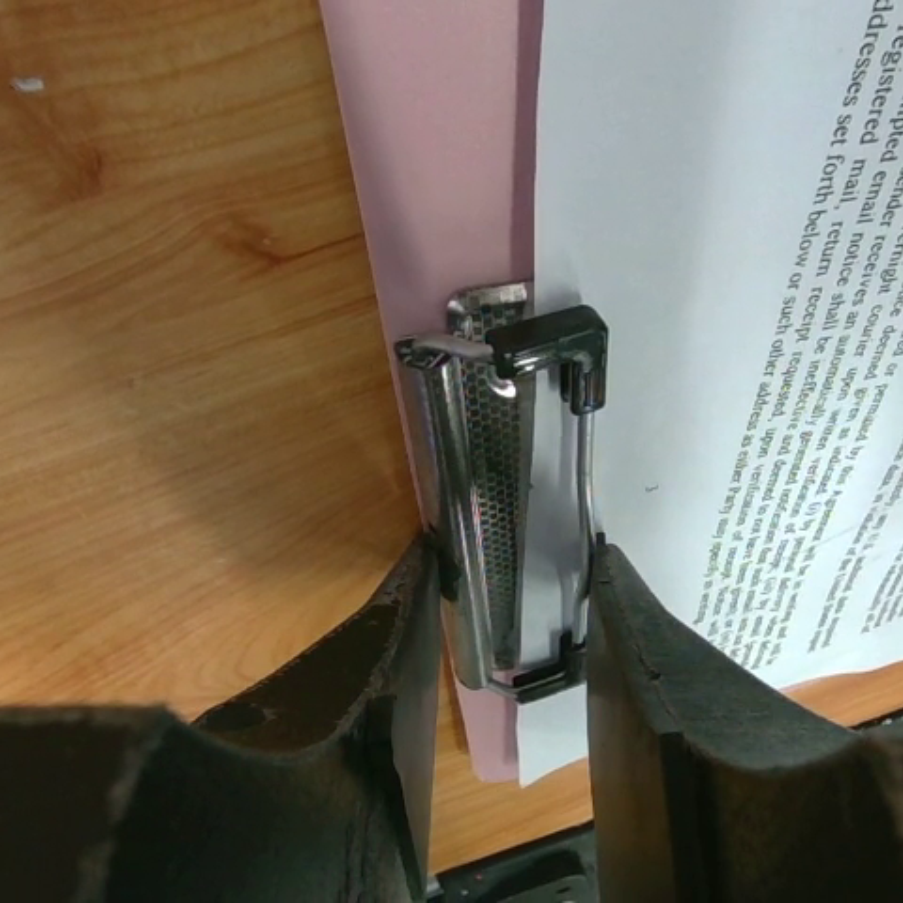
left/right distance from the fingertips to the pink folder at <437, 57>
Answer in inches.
left: 0.3

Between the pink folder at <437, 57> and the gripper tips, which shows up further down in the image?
The gripper tips.

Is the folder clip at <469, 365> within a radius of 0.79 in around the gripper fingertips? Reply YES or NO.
NO.

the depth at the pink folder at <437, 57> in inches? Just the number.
3.4

